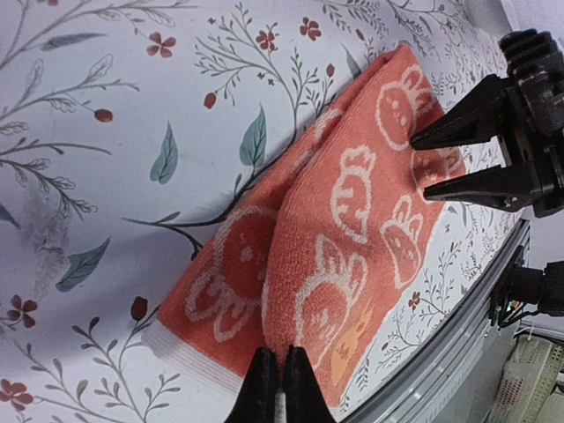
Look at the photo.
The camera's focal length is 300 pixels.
The range from the camera to the spot at (x=349, y=234) is 0.161 m.
Measured from the camera, the farther of the spot at (x=285, y=68) and the spot at (x=448, y=252) is the spot at (x=448, y=252).
The camera sees the spot at (x=55, y=241) at a depth of 0.098 m.
In the comparison between the spot at (x=410, y=372) and the spot at (x=122, y=403), the closer to the camera is the spot at (x=122, y=403).
By my estimate, the spot at (x=269, y=74) is 0.149 m from the camera.
Straight-line distance, the spot at (x=448, y=252) to the spot at (x=269, y=74): 0.242 m.
